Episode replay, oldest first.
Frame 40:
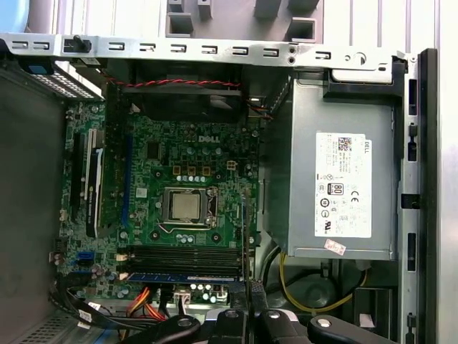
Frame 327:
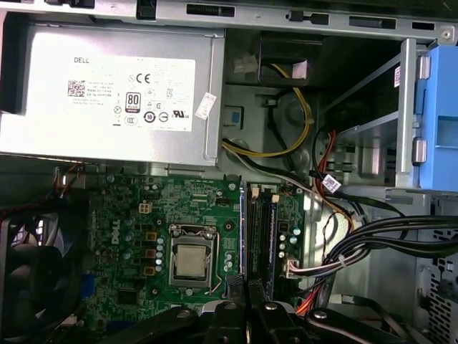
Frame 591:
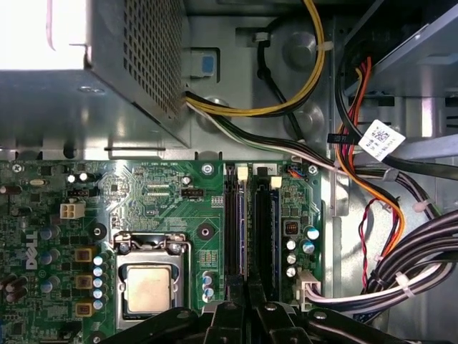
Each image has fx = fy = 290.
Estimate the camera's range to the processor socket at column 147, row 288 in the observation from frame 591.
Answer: Roughly 18.9cm
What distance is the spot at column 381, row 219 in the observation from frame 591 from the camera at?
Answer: Roughly 20.9cm
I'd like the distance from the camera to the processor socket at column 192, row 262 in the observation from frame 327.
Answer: Roughly 30.0cm
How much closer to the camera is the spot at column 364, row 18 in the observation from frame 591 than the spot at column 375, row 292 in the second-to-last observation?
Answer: 14.8cm
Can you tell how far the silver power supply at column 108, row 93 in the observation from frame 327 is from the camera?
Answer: Roughly 16.6cm
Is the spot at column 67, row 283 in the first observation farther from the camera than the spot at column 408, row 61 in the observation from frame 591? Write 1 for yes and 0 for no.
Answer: 1
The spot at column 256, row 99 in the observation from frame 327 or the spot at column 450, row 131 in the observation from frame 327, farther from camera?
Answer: The spot at column 256, row 99 in the observation from frame 327
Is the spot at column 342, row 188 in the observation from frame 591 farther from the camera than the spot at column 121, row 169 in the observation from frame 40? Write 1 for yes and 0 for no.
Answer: 0
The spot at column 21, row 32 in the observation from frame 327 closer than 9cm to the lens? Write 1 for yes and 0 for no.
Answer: 0
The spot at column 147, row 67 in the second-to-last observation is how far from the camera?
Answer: Roughly 16.6cm
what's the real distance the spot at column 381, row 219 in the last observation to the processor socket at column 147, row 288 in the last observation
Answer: Roughly 17.4cm
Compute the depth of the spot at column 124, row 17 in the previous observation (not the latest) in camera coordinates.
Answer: Roughly 15.8cm
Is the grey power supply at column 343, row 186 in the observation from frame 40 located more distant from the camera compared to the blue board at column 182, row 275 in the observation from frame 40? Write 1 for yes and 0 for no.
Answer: 0
